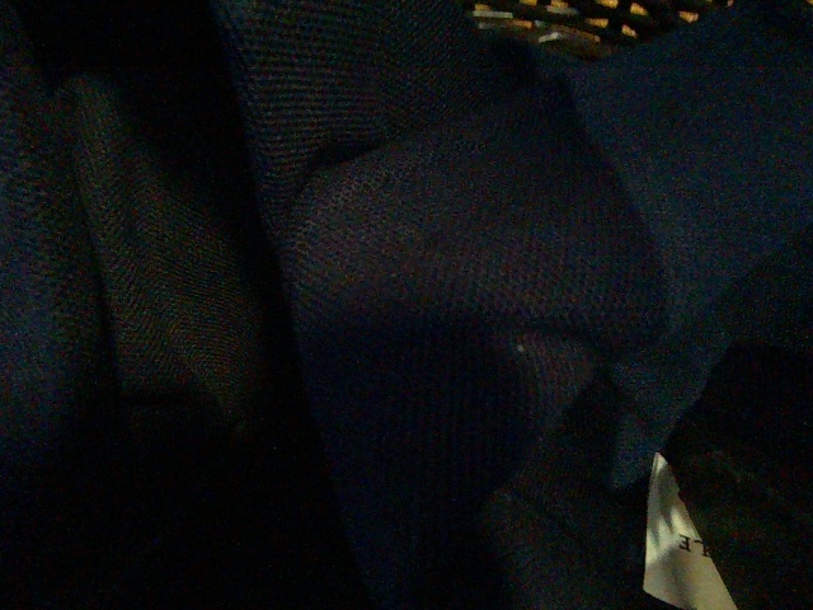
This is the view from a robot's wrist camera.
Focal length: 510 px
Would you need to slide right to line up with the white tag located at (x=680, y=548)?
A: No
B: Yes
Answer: B
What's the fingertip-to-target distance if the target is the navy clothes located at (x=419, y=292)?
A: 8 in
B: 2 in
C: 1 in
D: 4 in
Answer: B
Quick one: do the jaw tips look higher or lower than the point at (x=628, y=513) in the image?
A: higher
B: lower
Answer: A
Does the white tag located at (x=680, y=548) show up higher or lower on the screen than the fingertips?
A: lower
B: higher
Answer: A
